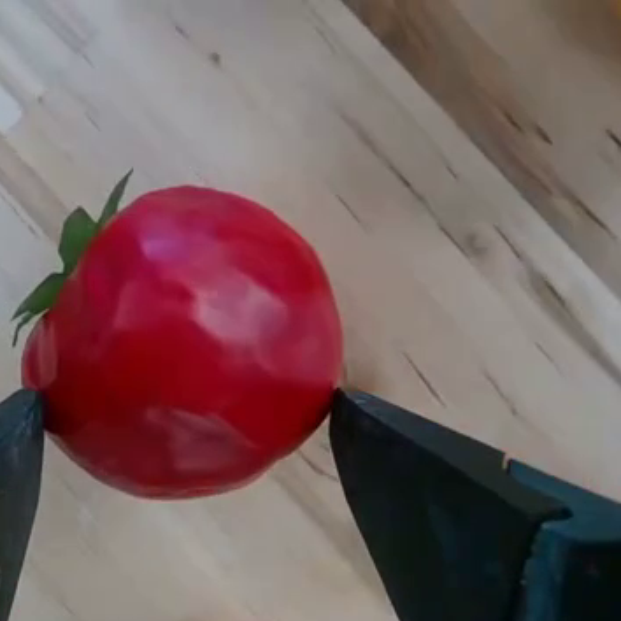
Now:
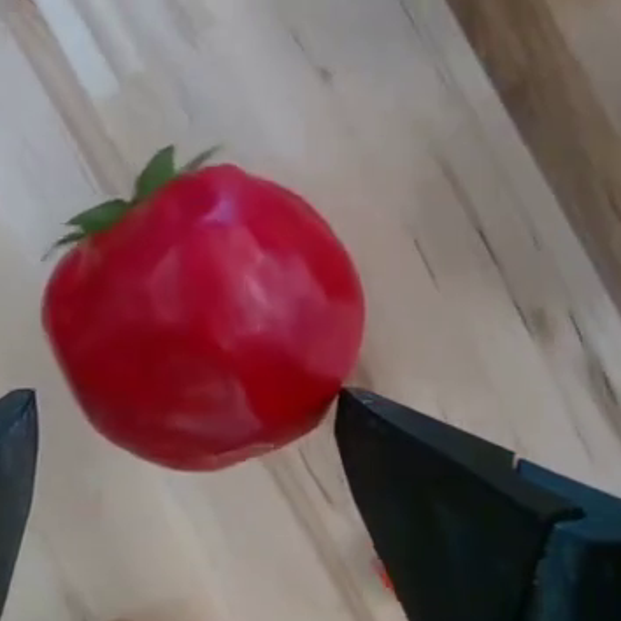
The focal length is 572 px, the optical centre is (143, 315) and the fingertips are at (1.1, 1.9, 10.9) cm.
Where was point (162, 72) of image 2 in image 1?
[61, 89]
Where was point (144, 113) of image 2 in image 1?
[52, 131]
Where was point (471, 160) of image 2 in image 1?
[373, 110]
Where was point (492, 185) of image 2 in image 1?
[398, 128]
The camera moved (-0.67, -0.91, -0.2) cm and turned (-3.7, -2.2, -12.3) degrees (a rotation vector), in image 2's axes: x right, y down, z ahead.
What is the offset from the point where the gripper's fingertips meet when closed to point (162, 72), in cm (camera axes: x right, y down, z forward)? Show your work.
In image 1: (61, 89)
Lens distortion: small
Corrected for the turn = (61, 89) rotated by (3.7, 2.2, 12.3) degrees = (136, 36)
Parallax in y = 36 - 72 = -36 px
Pixels from centre = 36 - 315 = -279 px
Depth = (focal length * move down - pixels from centre * move ahead) / parallax = (572 * (-0.91) - (-279) * (-0.2)) / (-36) = (-520.52 - 55.8) / (-36) = -576.32 / (-36) = 16.0 cm
Right of the camera = (x - centre x) * depth / focal length = (162 - 143) * 16.0 / 572 = 0.5 cm
Down from the camera = (y - centre y) * depth / focal length = (72 - 315) * 16.0 / 572 = -6.8 cm
Offset = (right, down, depth) - fingertips = (0.5, -6.8, 16.0) - (1.1, 1.9, 10.9) = (-0.6, -8.7, 5.1) cm
If I closed now, would that point be between the fingertips? no
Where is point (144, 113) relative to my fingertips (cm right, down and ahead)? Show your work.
In image 1: (52, 131)
Lens distortion: small
Corrected for the turn = (52, 131) rotated by (3.7, 2.2, 12.3) degrees = (118, 77)
Parallax in y = 77 - 113 = -36 px
Pixels from centre = 77 - 315 = -238 px
Depth = (focal length * move down - pixels from centre * move ahead) / parallax = (572 * (-0.91) - (-238) * (-0.2)) / (-36) = (-520.52 - 47.6) / (-36) = -568.12 / (-36) = 15.8 cm
Right of the camera = (x - centre x) * depth / focal length = (144 - 143) * 15.8 / 572 = 0.0 cm
Down from the camera = (y - centre y) * depth / focal length = (113 - 315) * 15.8 / 572 = -5.6 cm
Offset = (right, down, depth) - fingertips = (0.0, -5.6, 15.8) - (1.1, 1.9, 10.9) = (-1.1, -7.5, 4.9) cm
If I closed now, would that point be between the fingertips? no
